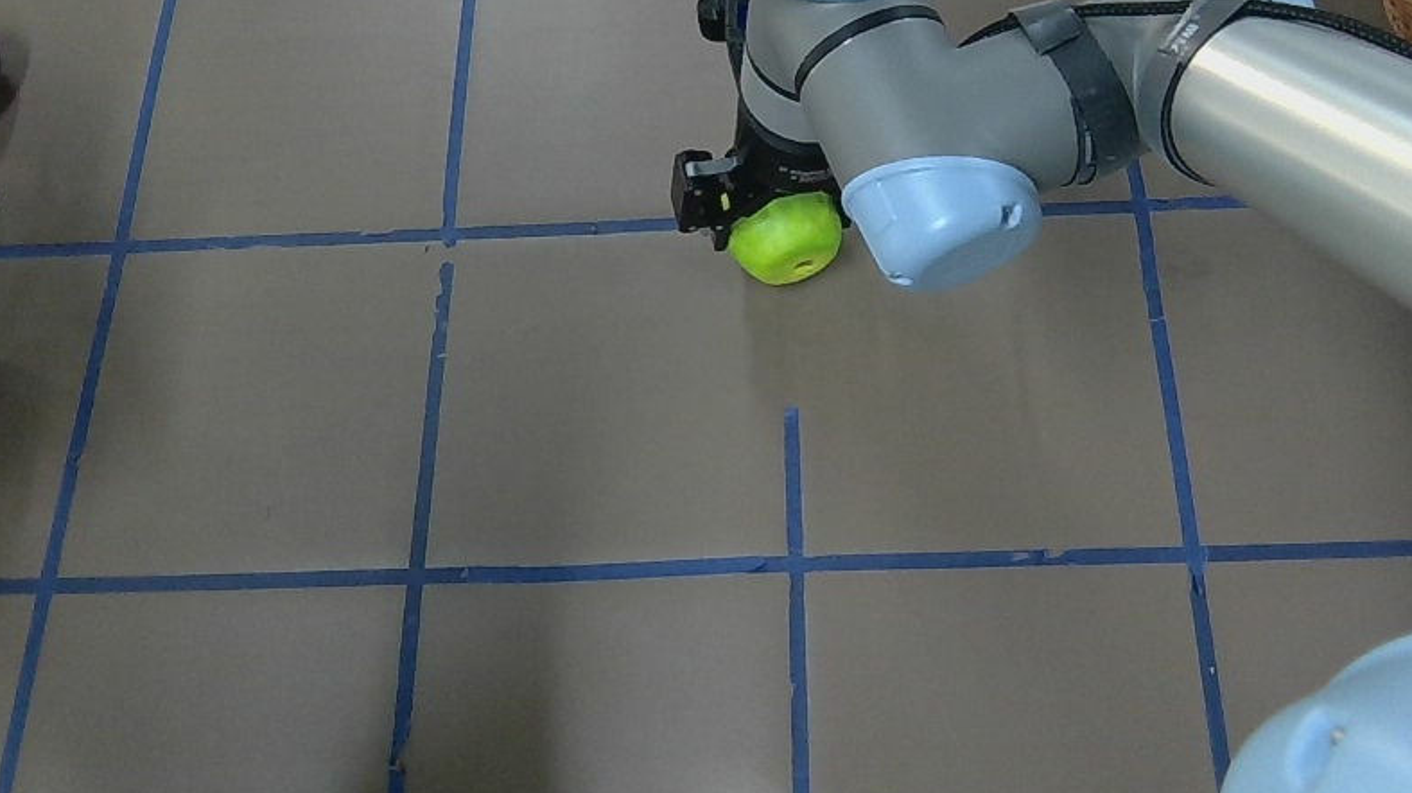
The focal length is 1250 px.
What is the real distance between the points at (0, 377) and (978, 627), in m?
0.681
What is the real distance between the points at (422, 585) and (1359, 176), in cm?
61.0
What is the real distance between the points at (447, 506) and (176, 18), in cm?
46.7
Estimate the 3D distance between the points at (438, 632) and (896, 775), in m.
0.292
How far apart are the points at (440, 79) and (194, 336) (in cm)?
25.3
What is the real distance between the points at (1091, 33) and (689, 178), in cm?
27.9
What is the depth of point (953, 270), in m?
0.549
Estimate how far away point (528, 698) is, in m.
0.765
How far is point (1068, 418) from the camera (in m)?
0.816
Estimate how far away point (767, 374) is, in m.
0.837
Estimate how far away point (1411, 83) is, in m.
0.422
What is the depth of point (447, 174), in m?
0.914
